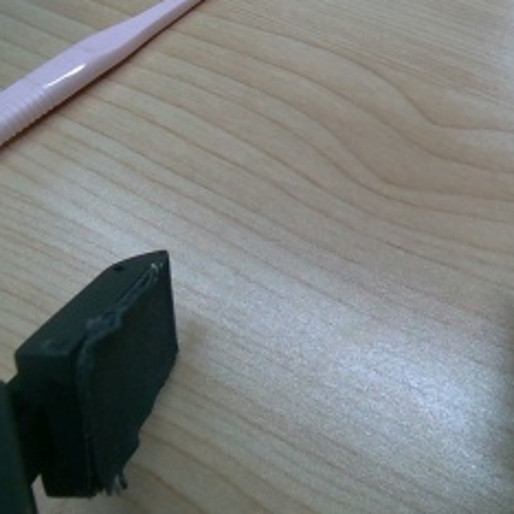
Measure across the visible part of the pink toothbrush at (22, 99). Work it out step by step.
True span ~ 1.0 cm
Edge pixels: (14, 87), (35, 117)
Span in the image = sqrt((35 - 14)**2 + (117 - 87)**2) = 37 px
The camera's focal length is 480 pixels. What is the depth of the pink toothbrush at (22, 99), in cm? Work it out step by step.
Depth = focal length * true span / span in the image = 480 * 1.0 / 37 = 13.0 cm
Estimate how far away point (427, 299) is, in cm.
10.9
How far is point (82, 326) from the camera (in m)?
0.064
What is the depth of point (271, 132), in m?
0.133
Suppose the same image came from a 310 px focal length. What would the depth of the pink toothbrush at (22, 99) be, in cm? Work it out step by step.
Depth = focal length * true span / span in the image = 310 * 1.0 / 37 = 8.4 cm
